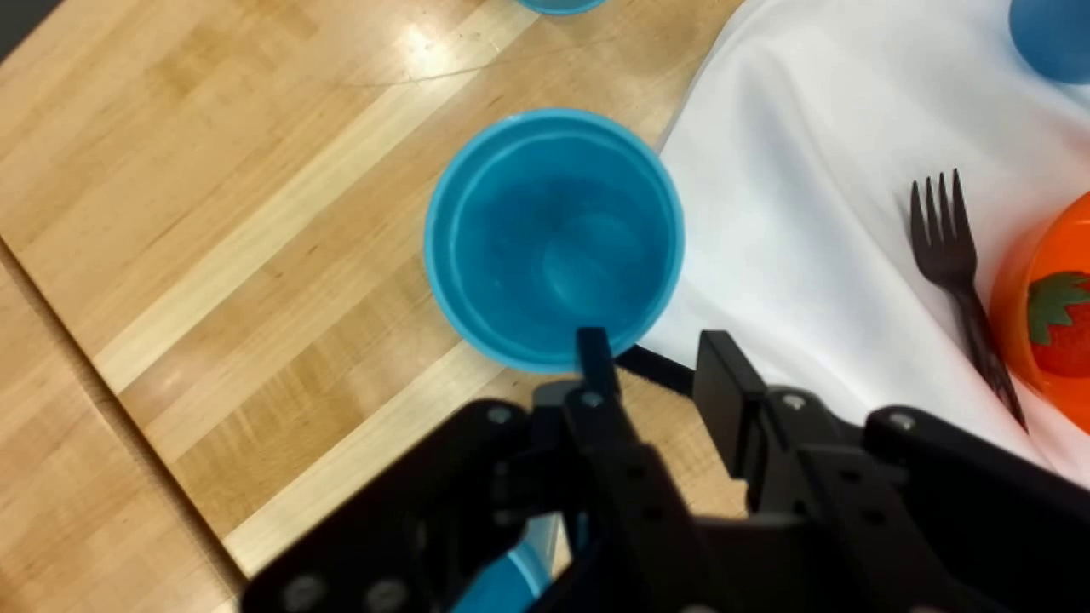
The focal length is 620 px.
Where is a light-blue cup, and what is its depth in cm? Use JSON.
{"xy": [581, 171], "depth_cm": 21.3}
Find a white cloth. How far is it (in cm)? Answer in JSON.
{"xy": [857, 96], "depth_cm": 30.3}
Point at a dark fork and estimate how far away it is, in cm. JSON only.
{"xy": [943, 249], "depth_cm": 29.6}
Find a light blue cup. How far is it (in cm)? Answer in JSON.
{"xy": [1039, 37], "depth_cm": 28.3}
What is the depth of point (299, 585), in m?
0.078
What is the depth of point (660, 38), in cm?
31.8
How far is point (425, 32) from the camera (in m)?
0.335
